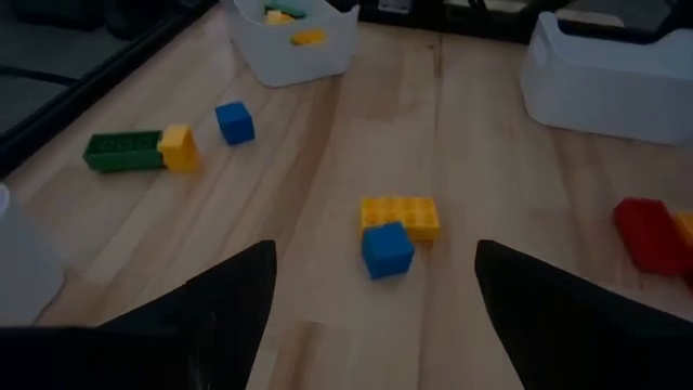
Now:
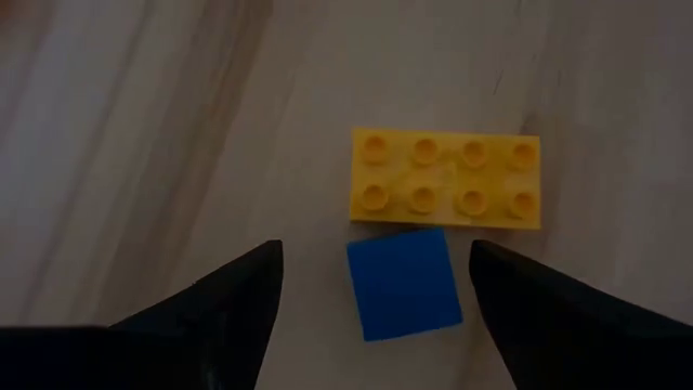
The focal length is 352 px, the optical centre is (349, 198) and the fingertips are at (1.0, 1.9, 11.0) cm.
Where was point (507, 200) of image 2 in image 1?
[424, 216]
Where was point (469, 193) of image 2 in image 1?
[409, 213]
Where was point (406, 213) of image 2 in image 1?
[386, 222]
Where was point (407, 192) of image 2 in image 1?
[385, 214]
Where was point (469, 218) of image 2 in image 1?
[411, 223]
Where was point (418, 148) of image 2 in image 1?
[387, 202]
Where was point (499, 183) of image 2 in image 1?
[420, 211]
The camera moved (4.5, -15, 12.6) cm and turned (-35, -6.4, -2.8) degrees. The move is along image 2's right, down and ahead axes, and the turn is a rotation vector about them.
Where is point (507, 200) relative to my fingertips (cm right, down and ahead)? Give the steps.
Match in image 1: (424, 216)
Lens distortion: small
Without the rotation = (424, 216) rotated by (35, 6.4, 2.8) degrees = (490, -20)
Disparity in y = -20 - 200 = -220 px
Pixels from centre = -20 - 198 = -218 px
Depth = (focal length * move down - pixels from centre * move ahead) / disparity = (352 * (-15) - (-218) * 12.6) / (-220) = (-5280 - (-2746.8)) / (-220) = -2533.2 / (-220) = 11.5 cm
Right of the camera = (x - centre x) * depth / focal length = (507 - 349) * 11.5 / 352 = 5.2 cm
Down from the camera = (y - centre y) * depth / focal length = (200 - 198) * 11.5 / 352 = 0.1 cm
Offset = (right, down, depth) - fingertips = (5.2, 0.1, 11.5) - (1.0, 1.9, 11.0) = (4.2, -1.8, 0.5) cm
Between the fingers? maybe
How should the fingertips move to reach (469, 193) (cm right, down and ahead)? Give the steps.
Match in image 1: (409, 213)
Lens distortion: small
Without the rotation = (409, 213) rotated by (35, 6.4, 2.8) degrees = (472, -25)
Disparity in y = -25 - 193 = -218 px
Pixels from centre = -25 - 198 = -223 px
Depth = (focal length * move down - pixels from centre * move ahead) / disparity = (352 * (-15) - (-223) * 12.6) / (-218) = (-5280 - (-2809.8)) / (-218) = -2470.2 / (-218) = 11.3 cm
Right of the camera = (x - centre x) * depth / focal length = (469 - 349) * 11.3 / 352 = 3.9 cm
Down from the camera = (y - centre y) * depth / focal length = (193 - 198) * 11.3 / 352 = -0.2 cm
Offset = (right, down, depth) - fingertips = (3.9, -0.2, 11.3) - (1.0, 1.9, 11.0) = (2.9, -2.1, 0.3) cm
Between the fingers? no
